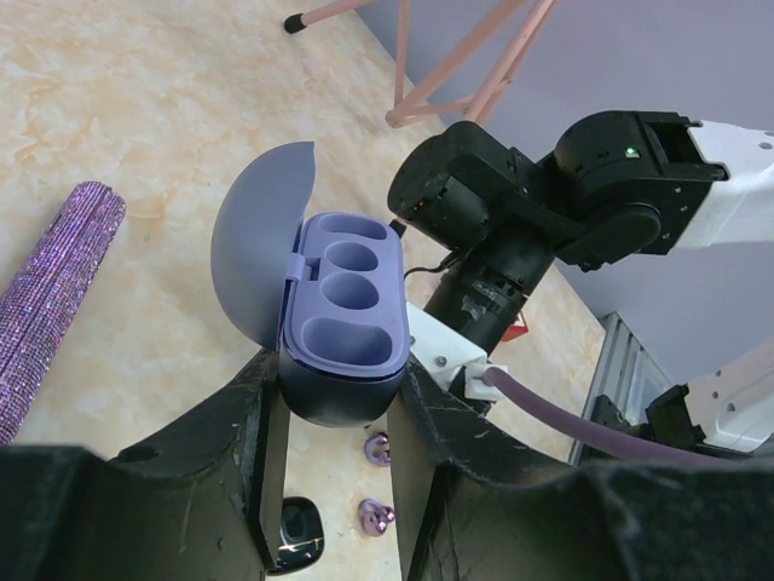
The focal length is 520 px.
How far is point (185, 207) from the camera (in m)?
0.430
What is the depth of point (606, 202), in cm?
29.8
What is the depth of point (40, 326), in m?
0.284
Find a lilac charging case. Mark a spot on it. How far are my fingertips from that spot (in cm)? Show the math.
Where the fingertips would meet: pixel (336, 358), depth ≈ 14.9 cm
Lilac charging case: pixel (307, 277), depth ≈ 12.4 cm
Forward = object depth - fingertip depth = 12.4 - 14.9 = -2.5 cm
Right of the fingertips ≈ -0.7 cm
Down from the fingertips ≈ -2.2 cm
Total distance = sqrt(forward^2 + right^2 + down^2) = sqrt((-2.5)^2 + (-0.7)^2 + (-2.2)^2) = 3.4 cm
